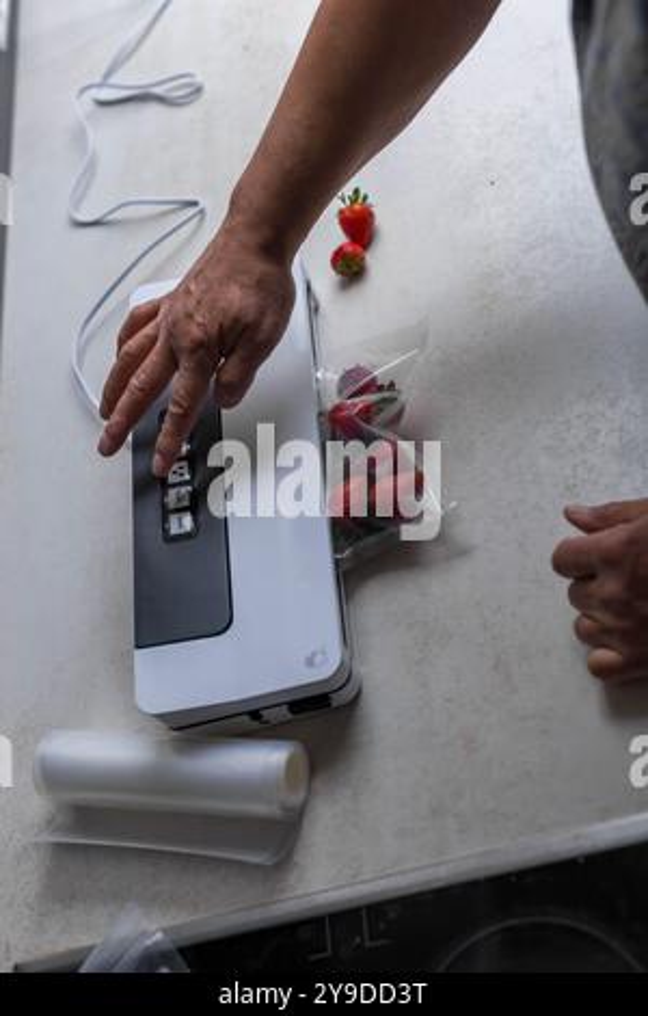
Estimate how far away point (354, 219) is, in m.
0.762
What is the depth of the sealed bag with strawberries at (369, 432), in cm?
64.7
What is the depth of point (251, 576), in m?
0.608
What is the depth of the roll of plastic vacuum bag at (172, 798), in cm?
59.7
